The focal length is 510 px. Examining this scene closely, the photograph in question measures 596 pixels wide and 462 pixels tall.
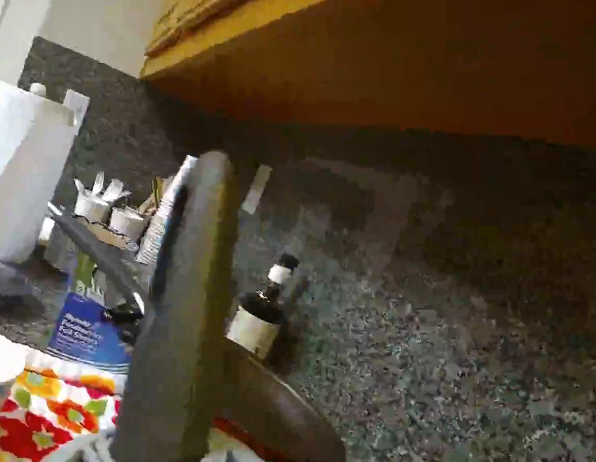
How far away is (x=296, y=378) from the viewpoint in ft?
2.528

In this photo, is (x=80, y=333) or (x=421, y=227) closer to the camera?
(x=80, y=333)

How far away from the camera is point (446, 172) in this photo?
68.5 cm

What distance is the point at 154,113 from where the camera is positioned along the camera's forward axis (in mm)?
1465

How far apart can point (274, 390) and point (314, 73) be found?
415 millimetres

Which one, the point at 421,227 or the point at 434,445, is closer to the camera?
the point at 434,445

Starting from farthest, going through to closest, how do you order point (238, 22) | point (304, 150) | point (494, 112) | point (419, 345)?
point (304, 150), point (238, 22), point (419, 345), point (494, 112)

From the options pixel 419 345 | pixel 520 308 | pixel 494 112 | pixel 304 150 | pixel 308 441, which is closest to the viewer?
pixel 308 441

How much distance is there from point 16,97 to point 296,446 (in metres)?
0.701

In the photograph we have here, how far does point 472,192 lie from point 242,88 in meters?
0.530

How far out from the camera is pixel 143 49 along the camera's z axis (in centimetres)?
143.9

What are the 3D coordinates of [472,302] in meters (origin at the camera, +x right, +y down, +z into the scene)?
(0.185, 0.073, 0.570)

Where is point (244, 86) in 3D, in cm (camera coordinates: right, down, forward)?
(-9.1, -27.4, 97.6)

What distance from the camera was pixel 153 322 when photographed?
114 millimetres

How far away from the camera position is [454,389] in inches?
21.26

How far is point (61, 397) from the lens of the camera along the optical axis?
486 mm

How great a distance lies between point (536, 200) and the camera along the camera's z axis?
1.821ft

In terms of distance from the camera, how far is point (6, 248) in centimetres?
78.4

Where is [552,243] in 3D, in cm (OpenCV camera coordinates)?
(24.2, 1.0, 51.8)

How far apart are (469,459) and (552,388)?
102mm

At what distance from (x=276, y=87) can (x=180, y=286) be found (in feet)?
2.643

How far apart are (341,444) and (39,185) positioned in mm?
619

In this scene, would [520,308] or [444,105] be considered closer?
[520,308]
